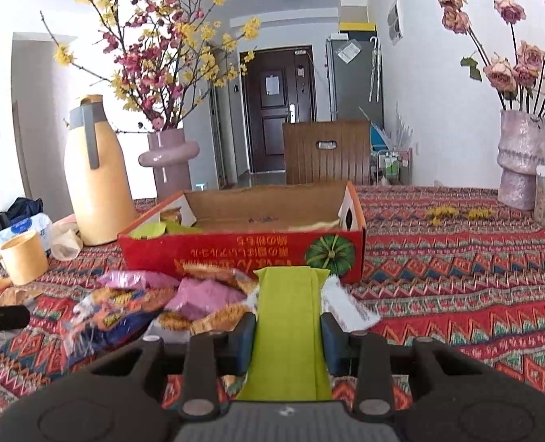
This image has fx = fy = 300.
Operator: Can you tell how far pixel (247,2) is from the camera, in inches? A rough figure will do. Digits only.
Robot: 133
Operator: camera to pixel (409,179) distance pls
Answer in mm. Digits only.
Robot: 2056
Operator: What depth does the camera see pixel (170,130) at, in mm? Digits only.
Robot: 631
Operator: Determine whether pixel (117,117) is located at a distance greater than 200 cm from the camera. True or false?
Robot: True.
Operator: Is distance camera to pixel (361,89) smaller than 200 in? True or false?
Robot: True.
